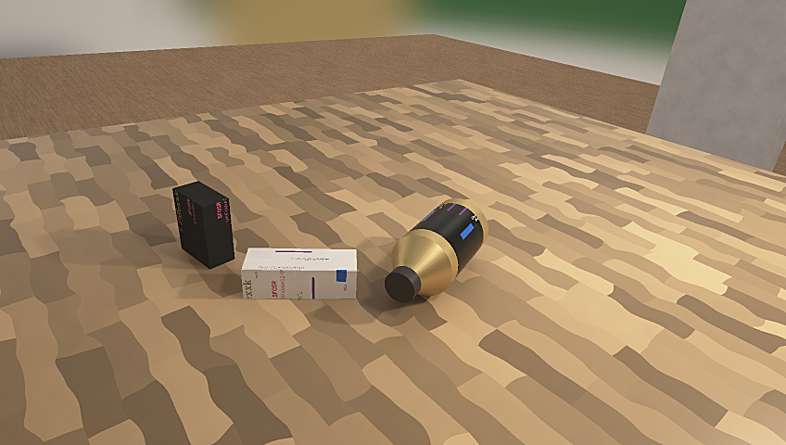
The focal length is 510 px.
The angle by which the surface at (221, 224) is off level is 90 deg.
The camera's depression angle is 28 deg.
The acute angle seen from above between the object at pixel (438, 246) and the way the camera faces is 27 deg.
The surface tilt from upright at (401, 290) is 0 deg.
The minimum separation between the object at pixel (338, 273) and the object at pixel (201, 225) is 3.6 centimeters.
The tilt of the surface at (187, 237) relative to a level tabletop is 90 deg.
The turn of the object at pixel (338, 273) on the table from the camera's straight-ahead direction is 84 deg.
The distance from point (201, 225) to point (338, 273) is 14.2 centimeters.
